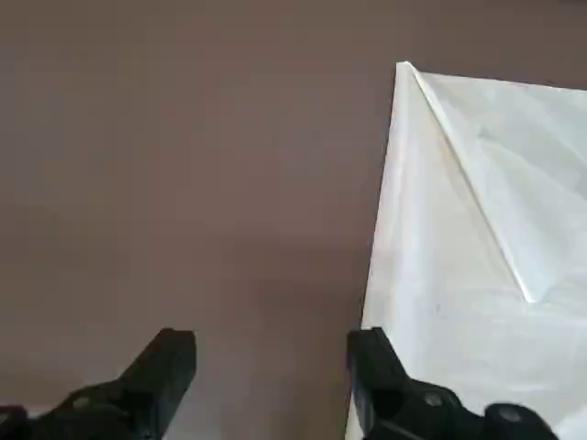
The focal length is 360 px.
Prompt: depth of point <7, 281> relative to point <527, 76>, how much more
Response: approx. 8.5 cm

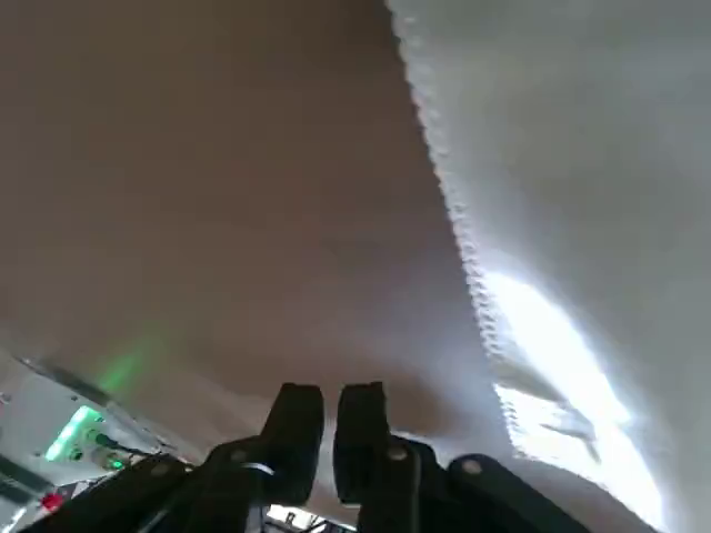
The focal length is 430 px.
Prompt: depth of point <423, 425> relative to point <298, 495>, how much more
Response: approx. 15.8 cm

